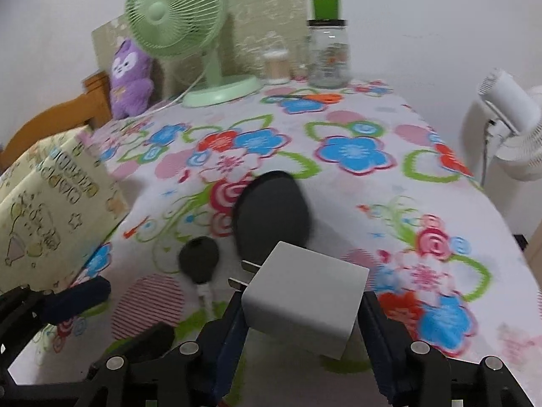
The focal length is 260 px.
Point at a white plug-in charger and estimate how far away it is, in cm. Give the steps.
Location: (306, 298)
Opposite edges: (249, 282), (356, 315)
Size in pixels = √((356 - 249)² + (315 - 282)²) = 112 px
Physical size ≈ 4.5 cm
Depth = focal length · physical size / size in pixels = 260 · 4.5 / 112 = 10.4 cm
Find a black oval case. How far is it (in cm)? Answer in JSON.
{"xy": [271, 213], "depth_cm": 15.9}
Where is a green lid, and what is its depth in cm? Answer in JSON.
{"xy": [327, 9], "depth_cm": 33.0}
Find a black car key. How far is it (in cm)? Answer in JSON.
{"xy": [199, 260], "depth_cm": 16.6}
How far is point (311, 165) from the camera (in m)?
0.24
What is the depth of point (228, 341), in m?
0.08
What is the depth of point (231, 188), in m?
0.22
